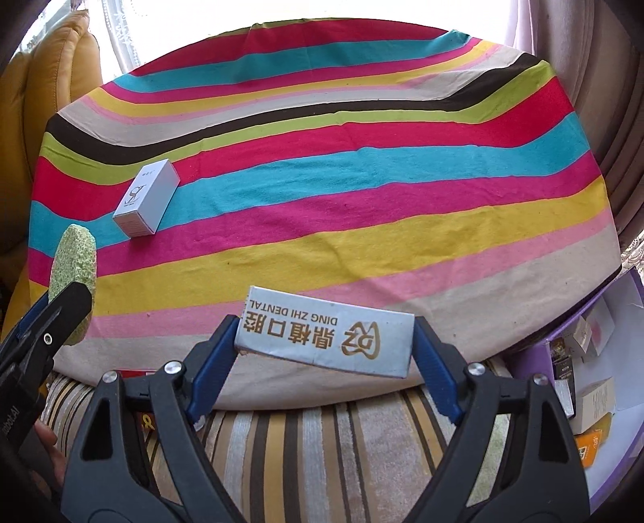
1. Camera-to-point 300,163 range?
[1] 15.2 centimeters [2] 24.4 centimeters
[2]
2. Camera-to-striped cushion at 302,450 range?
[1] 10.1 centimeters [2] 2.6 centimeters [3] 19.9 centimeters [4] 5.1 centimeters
[1]
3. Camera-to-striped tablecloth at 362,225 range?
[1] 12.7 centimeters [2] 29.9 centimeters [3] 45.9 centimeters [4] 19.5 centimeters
[4]
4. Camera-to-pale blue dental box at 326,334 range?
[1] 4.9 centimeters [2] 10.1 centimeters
[2]
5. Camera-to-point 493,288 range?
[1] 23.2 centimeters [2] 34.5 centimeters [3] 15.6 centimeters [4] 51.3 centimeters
[3]
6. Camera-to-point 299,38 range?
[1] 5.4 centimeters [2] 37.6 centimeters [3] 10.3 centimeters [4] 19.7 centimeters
[2]
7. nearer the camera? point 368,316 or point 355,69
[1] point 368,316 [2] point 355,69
[1]
